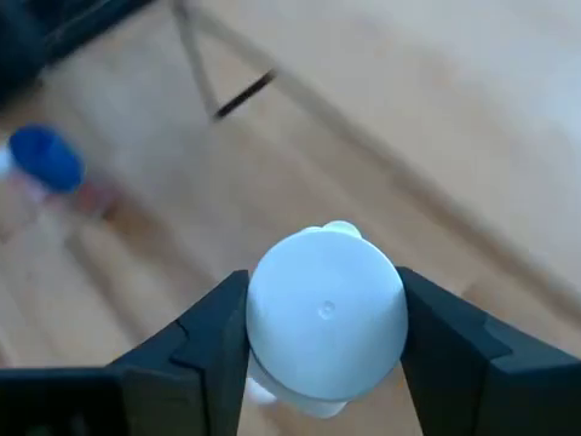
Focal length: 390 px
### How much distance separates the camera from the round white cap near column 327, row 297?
roughly 9.2 cm

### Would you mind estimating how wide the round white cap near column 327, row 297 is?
roughly 3.8 cm

